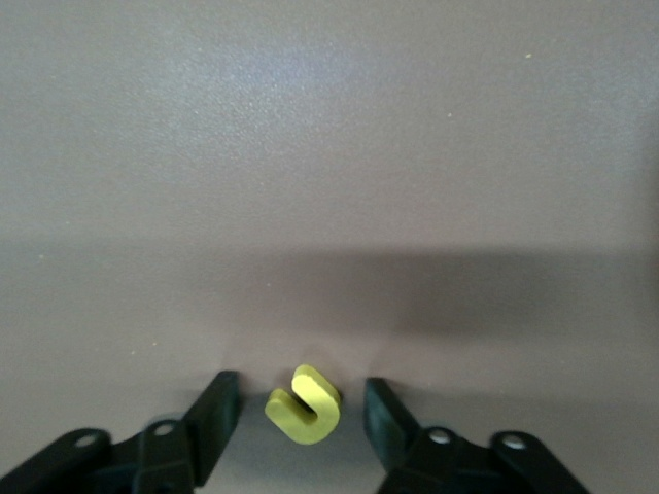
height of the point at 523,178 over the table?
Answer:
approx. 0.0 centimetres
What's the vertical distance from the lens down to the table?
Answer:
approx. 14.1 centimetres
